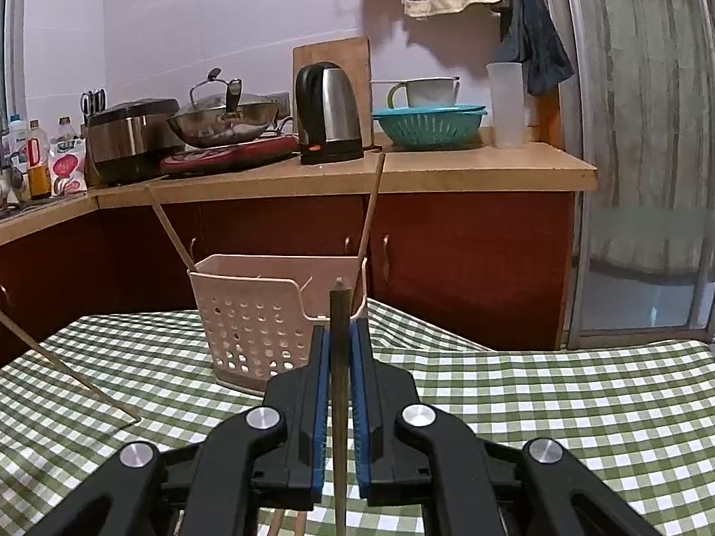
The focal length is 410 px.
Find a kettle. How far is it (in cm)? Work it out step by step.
Position in the image: (329, 127)
Edges: (296, 115), (356, 108)
Apparent span = √((356 − 296)² + (115 − 108)²) = 60 px
Real span ≈ 13.7 cm
Distance from the camera = focal length × real span / apparent span = 410 × 13.7 / 60 = 93.6 cm
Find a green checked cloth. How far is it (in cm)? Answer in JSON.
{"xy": [655, 419], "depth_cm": 28.1}
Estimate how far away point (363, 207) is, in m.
0.735
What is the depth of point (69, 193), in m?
1.056
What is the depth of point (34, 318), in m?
0.761
